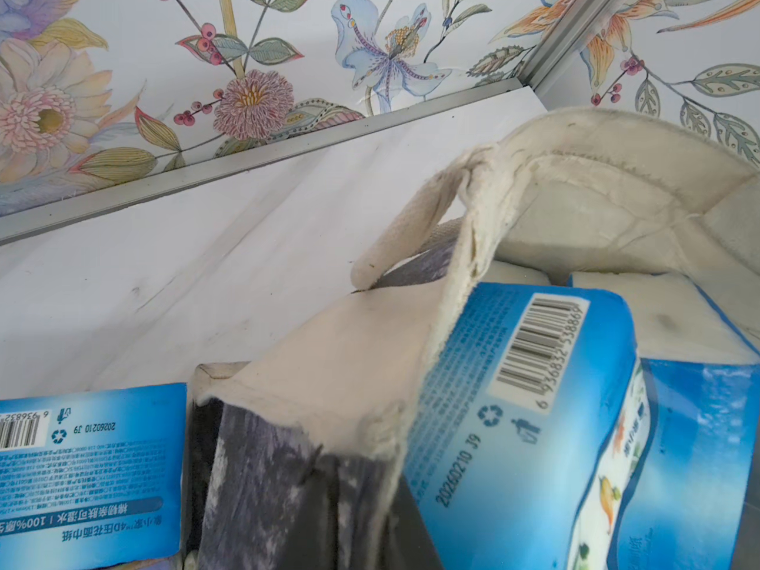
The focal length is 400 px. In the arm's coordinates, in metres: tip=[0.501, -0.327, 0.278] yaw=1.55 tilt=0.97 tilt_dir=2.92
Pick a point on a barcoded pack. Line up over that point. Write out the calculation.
Barcoded pack: at (52, 490)
Spot straight below the gripper: (359, 476)
Offset right in the image: about -0.126 m
Offset up in the image: about -0.009 m
Image right, in the arm's axes = (cos(yaw), sin(yaw)) = (cos(1.55), sin(1.55)) = (0.021, 1.000)
Image up, in the arm's axes = (-sin(yaw), cos(yaw)) = (-1.000, 0.021)
Move = offset right * image right + offset up * image up = -0.126 * (0.021, 1.000) + (-0.009) * (-1.000, 0.021) = (0.006, -0.126) m
New position = tip + move = (0.501, -0.327) + (0.006, -0.126) = (0.507, -0.453) m
Length of the move = sqrt(0.006^2 + (-0.126)^2) = 0.126 m
Lined up to begin with (within 0.02 m)? 0.126 >= 0.02, so no
